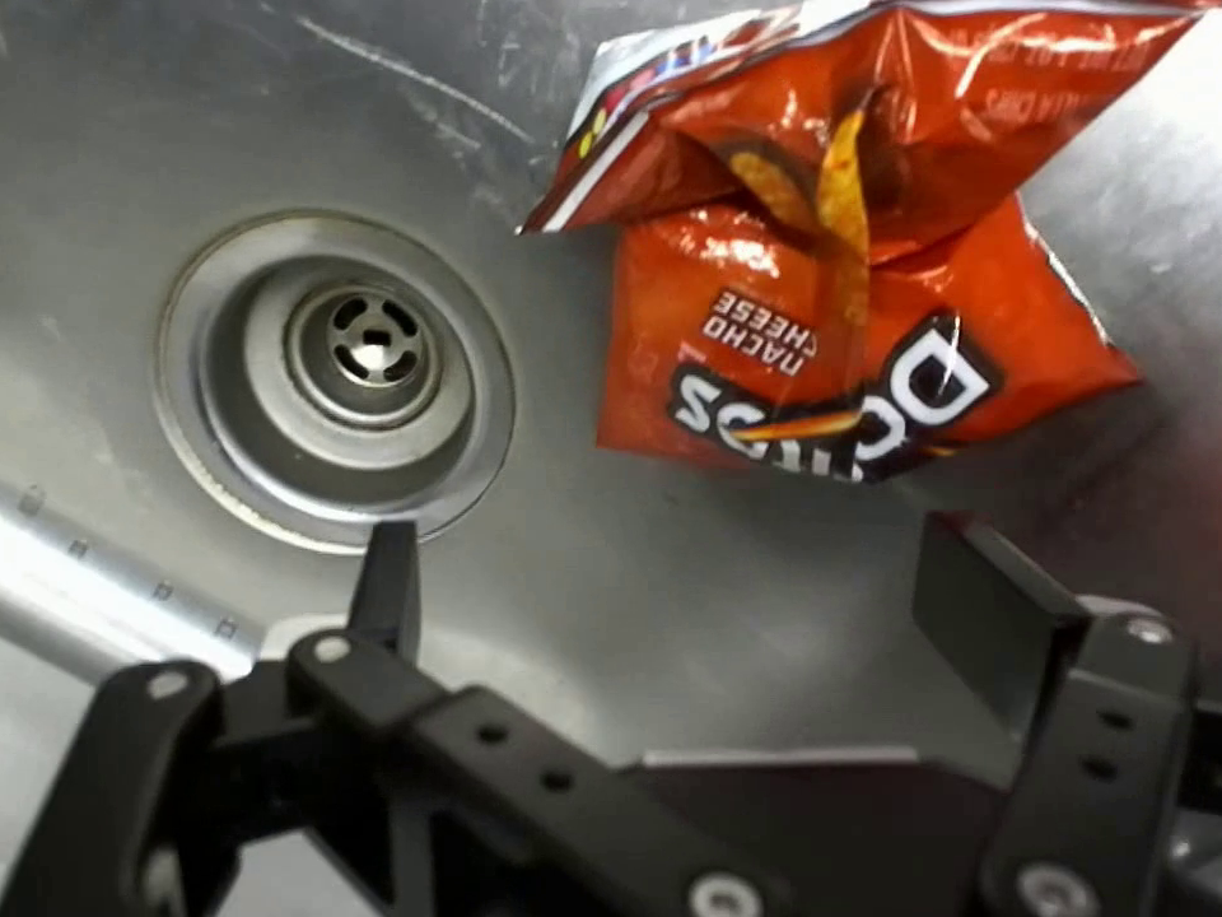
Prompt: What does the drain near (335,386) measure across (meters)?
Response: Roughly 0.115 meters

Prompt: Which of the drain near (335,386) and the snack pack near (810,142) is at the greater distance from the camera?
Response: The drain

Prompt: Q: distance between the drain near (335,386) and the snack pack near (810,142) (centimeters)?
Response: Roughly 20.6 centimeters

